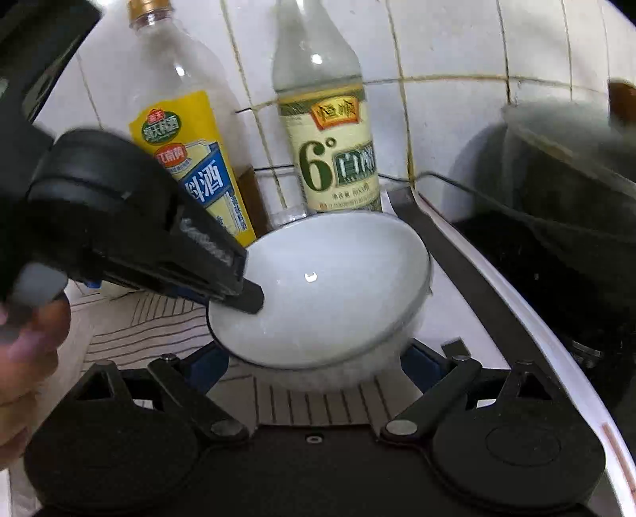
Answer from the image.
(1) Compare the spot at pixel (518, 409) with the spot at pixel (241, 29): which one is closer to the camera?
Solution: spot at pixel (518, 409)
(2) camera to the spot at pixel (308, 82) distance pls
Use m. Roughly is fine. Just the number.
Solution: 0.16
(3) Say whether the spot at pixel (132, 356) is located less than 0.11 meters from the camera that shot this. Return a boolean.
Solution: False
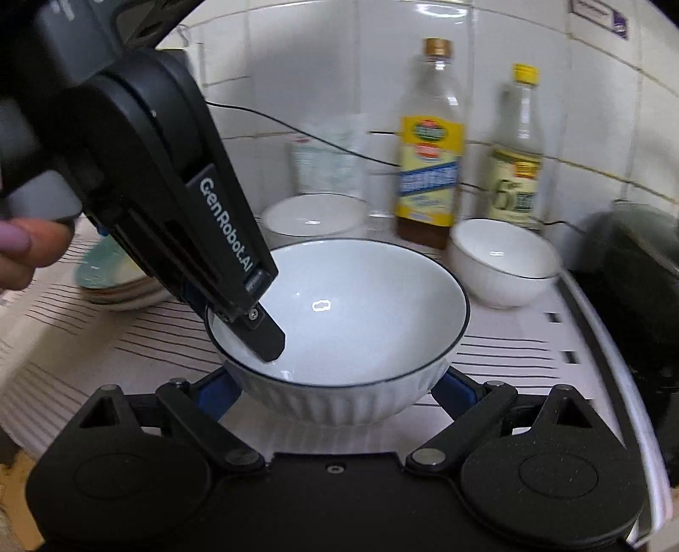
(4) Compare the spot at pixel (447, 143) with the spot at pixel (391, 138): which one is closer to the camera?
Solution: spot at pixel (447, 143)
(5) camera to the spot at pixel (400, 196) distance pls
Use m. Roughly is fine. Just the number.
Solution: 0.38
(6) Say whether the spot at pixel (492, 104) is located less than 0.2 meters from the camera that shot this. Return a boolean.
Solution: False
